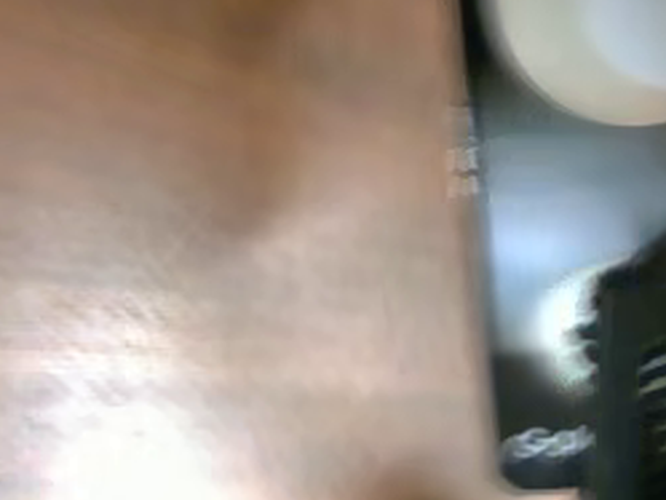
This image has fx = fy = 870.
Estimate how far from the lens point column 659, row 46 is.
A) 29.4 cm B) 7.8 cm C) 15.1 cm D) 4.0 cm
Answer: C)
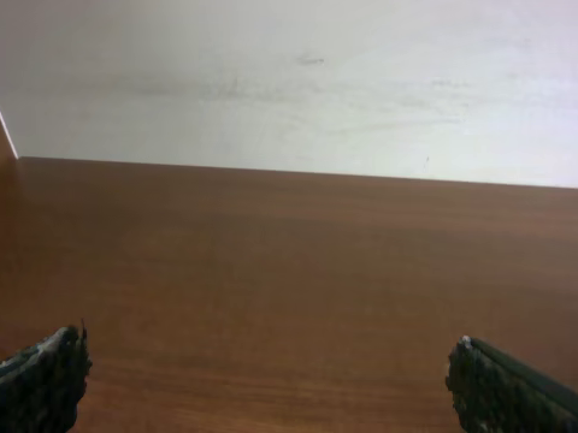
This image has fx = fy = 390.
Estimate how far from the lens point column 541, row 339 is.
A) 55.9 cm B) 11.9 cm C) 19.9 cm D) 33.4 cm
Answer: D)
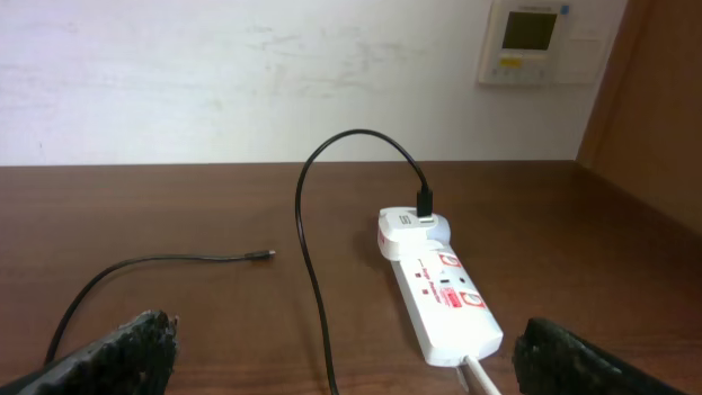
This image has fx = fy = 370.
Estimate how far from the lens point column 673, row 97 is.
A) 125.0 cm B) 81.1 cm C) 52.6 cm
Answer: C)
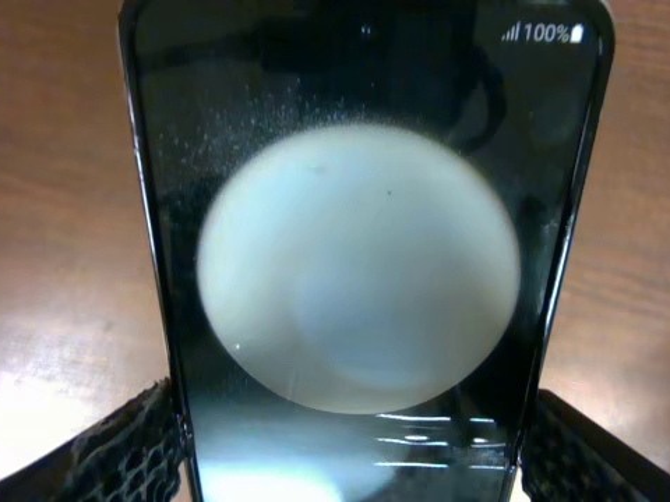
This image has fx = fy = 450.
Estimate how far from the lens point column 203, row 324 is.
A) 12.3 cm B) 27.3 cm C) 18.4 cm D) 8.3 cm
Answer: D)
